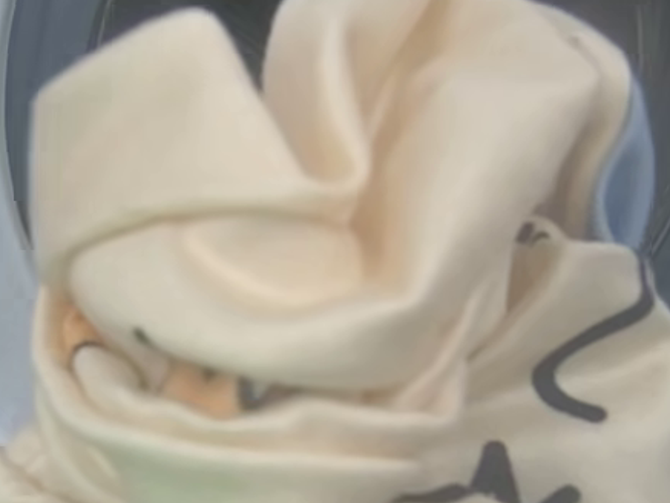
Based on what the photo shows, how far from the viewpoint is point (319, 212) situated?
0.237 feet

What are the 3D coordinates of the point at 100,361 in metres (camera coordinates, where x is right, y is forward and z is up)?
(-0.024, 0.075, -0.011)

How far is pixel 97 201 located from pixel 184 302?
1.5cm

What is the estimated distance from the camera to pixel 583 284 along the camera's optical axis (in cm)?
10.0

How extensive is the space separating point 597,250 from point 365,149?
0.040m

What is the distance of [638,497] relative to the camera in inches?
3.77

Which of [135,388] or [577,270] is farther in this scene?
[577,270]

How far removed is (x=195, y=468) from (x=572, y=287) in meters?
0.057

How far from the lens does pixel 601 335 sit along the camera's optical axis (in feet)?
0.334

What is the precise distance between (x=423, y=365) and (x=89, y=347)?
3.5 cm

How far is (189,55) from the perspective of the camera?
76 millimetres

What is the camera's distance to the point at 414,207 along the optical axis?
74mm

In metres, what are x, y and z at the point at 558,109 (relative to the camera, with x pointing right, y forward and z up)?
(0.023, 0.084, 0.014)

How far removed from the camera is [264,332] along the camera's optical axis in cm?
6.7

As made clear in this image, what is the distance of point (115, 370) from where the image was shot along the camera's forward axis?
75 mm

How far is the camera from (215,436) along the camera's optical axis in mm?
66

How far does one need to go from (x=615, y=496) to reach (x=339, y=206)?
0.183ft

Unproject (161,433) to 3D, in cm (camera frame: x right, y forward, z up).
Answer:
(-1.6, 6.8, -1.7)
